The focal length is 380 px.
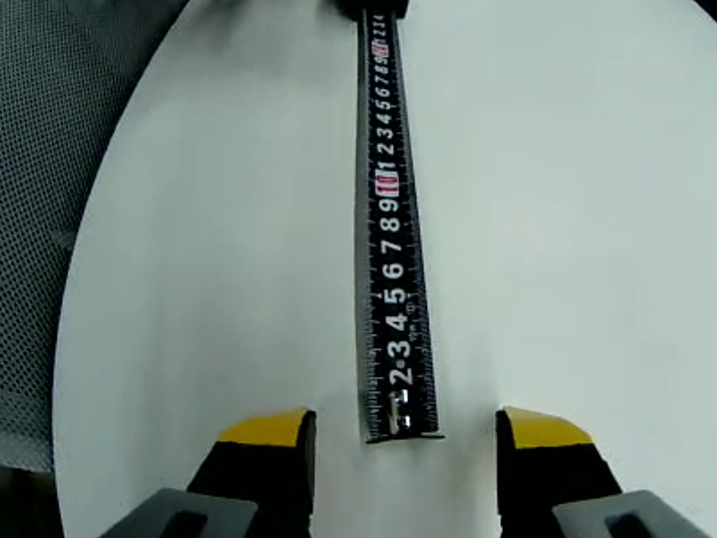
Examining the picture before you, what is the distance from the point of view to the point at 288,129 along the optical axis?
0.189m

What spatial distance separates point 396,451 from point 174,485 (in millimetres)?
96

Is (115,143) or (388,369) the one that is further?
(115,143)

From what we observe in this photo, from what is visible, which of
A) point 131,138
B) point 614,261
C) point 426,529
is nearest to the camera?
point 426,529

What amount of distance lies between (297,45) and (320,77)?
0.043 meters

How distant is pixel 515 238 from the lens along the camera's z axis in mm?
154

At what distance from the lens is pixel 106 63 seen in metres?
0.220

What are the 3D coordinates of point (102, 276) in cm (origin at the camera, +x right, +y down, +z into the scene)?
(-13.6, 0.7, 16.9)

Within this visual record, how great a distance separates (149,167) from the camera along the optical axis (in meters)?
0.192

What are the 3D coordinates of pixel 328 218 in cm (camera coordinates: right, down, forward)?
(-1.4, -2.2, 16.6)

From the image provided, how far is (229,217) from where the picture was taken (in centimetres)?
17.2

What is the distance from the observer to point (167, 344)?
153 mm

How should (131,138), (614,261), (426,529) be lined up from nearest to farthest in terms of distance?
(426,529) → (614,261) → (131,138)

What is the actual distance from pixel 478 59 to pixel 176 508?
0.817 feet

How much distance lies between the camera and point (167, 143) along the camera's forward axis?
0.197 meters

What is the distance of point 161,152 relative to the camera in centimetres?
19.5

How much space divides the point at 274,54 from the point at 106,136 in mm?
146

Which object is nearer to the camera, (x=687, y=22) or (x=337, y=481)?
(x=337, y=481)

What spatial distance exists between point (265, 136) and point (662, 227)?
0.704ft

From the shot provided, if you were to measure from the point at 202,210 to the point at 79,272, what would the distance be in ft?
0.284

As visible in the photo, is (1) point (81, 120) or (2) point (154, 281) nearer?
(2) point (154, 281)

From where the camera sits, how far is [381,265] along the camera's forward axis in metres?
0.142

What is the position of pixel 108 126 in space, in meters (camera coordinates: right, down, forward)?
(-0.199, -0.105, 0.234)
